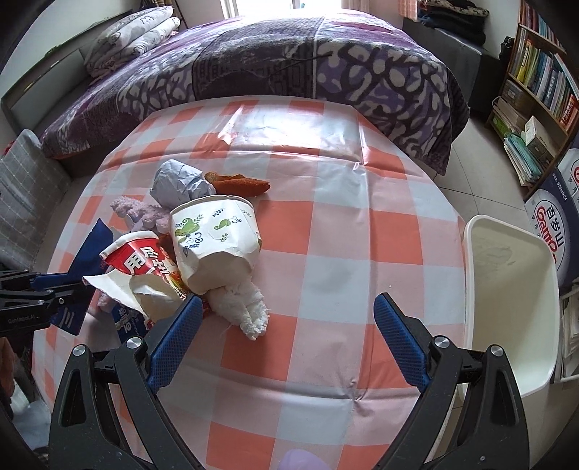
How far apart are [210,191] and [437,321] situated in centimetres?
24.3

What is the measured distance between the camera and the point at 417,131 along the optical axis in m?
0.33

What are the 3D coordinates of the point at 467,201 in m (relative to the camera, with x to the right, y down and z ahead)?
(0.536, -0.104, 0.510)

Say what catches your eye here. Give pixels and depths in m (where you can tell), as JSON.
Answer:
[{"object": "purple bed", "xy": [289, 65], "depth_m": 0.325}, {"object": "white tissue wad", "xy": [241, 307], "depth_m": 0.154}, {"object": "red noodle cup", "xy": [144, 259], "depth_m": 0.142}, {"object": "white trash bin", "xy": [514, 295]}, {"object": "white paper cup", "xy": [213, 242], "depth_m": 0.149}]

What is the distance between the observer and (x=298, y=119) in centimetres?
29.4

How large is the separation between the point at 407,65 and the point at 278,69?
0.802 feet

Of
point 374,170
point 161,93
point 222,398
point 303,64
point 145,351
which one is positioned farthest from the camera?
point 161,93

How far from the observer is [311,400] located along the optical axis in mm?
140

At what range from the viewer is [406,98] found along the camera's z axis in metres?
0.30

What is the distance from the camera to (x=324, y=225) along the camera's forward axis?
210 mm

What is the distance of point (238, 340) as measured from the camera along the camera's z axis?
16.8 centimetres

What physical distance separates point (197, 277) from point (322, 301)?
0.10 m

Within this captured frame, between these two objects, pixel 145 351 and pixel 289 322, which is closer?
pixel 145 351

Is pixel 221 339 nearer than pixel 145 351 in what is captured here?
No

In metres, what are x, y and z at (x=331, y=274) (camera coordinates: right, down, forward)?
(0.036, 0.033, 0.188)

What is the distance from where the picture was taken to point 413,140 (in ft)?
1.12

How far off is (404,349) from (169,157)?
338 mm

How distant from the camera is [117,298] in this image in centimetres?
13.4
